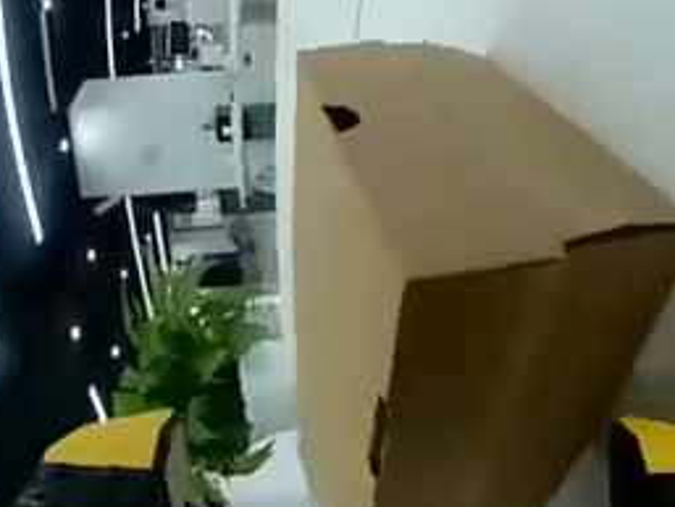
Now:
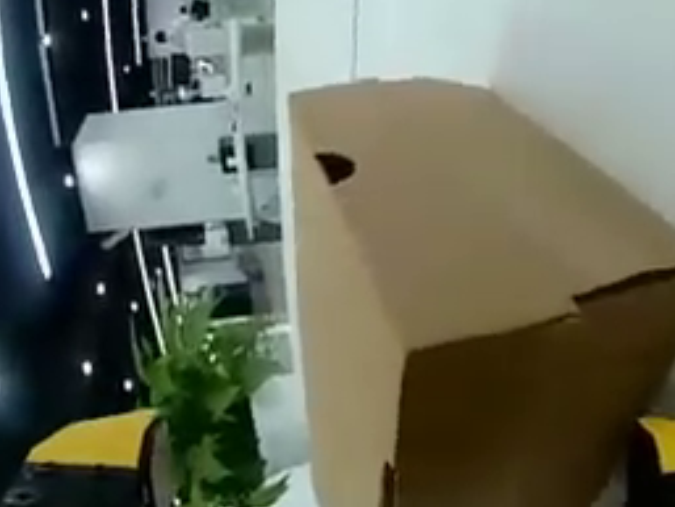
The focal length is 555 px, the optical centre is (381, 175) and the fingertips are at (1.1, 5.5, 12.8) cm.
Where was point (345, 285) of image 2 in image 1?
[345, 224]
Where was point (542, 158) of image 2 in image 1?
[535, 121]
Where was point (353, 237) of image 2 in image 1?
[355, 179]
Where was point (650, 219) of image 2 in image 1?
[635, 181]
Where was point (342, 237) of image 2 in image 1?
[345, 180]
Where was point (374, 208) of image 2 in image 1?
[376, 155]
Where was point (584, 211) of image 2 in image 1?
[573, 170]
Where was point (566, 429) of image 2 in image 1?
[549, 380]
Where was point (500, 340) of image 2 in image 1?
[493, 276]
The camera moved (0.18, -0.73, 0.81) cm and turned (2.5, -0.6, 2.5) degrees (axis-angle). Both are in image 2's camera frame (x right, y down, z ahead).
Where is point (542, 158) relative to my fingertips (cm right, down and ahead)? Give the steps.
In image 1: (535, 121)
Lens distortion: small
Without the rotation = (535, 121) rotated by (-2.5, 0.6, -2.5) degrees = (539, 138)
Parallax in y = 138 - 158 = -20 px
Pixels from centre = 138 - 175 = -37 px
Depth = (focal length * move down - pixels from centre * move ahead) / parallax = (555 * (-0.73) - (-37) * 0.81) / (-20) = (-405.15 - (-29.97)) / (-20) = -375.18 / (-20) = 18.8 cm
Right of the camera = (x - centre x) * depth / focal length = (542 - 381) * 18.8 / 555 = 5.5 cm
Down from the camera = (y - centre y) * depth / focal length = (158 - 175) * 18.8 / 555 = -0.6 cm
Offset = (right, down, depth) - fingertips = (5.5, -0.6, 18.8) - (1.1, 5.5, 12.8) = (4.4, -6.1, 6.0) cm
Would closing now pinch that exact spot? no
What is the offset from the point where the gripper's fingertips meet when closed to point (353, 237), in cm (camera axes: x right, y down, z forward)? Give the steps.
In image 1: (355, 179)
Lens distortion: small
Without the rotation = (355, 179) rotated by (-2.5, 0.6, -2.5) degrees = (362, 204)
Parallax in y = 204 - 237 = -33 px
Pixels from centre = 204 - 175 = 29 px
Depth = (focal length * move down - pixels from centre * move ahead) / parallax = (555 * (-0.73) - 29 * 0.81) / (-33) = (-405.15 - 23.49) / (-33) = -428.64 / (-33) = 13.0 cm
Right of the camera = (x - centre x) * depth / focal length = (353 - 381) * 13.0 / 555 = -0.7 cm
Down from the camera = (y - centre y) * depth / focal length = (237 - 175) * 13.0 / 555 = 1.5 cm
Offset = (right, down, depth) - fingertips = (-0.7, 1.5, 13.0) - (1.1, 5.5, 12.8) = (-1.8, -4.0, 0.2) cm
Would closing now pinch that exact spot? no
